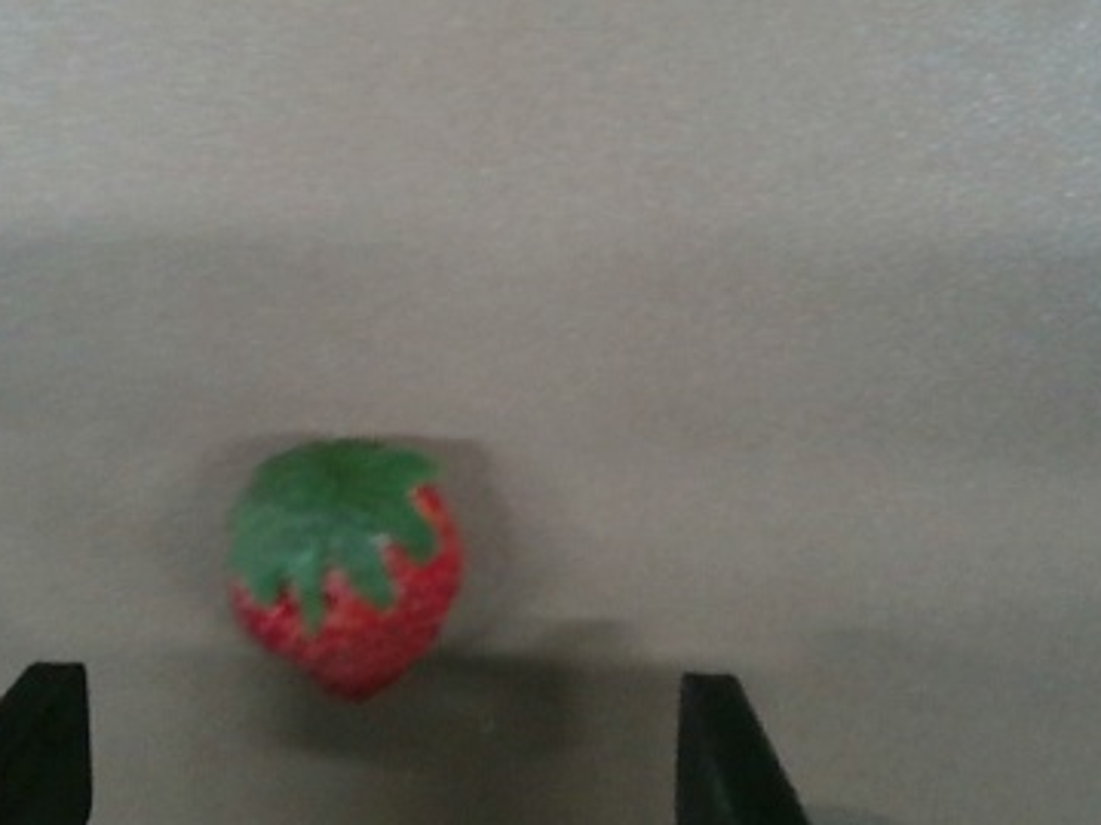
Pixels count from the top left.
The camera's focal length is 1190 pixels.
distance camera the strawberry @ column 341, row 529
Around 154 millimeters
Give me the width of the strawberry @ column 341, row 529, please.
Around 31 millimeters
